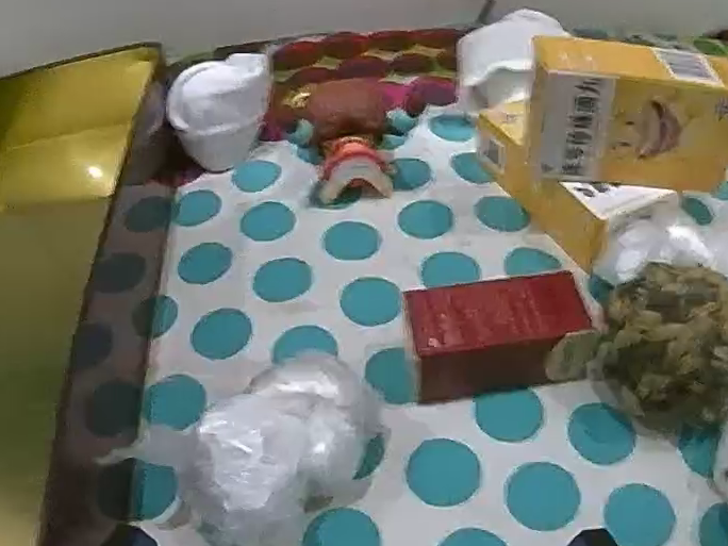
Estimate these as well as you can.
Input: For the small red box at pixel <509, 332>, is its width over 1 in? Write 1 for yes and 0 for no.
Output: 1
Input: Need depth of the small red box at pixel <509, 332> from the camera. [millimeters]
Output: About 203 mm
